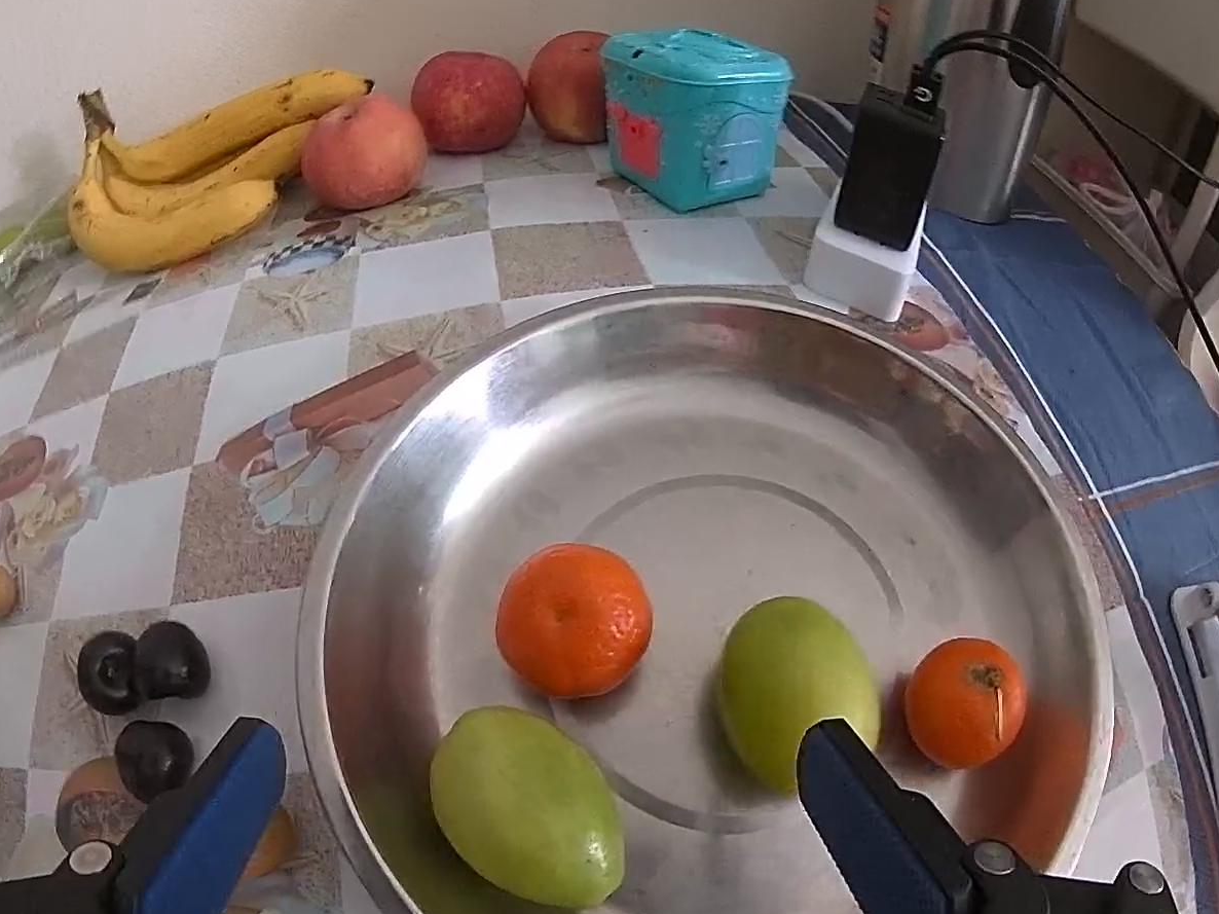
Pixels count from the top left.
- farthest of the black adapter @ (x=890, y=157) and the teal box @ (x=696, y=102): teal box
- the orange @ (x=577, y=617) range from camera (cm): 15
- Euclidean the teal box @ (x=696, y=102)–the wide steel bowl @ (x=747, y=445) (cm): 17
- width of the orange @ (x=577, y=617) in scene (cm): 4
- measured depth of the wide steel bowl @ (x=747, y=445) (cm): 21
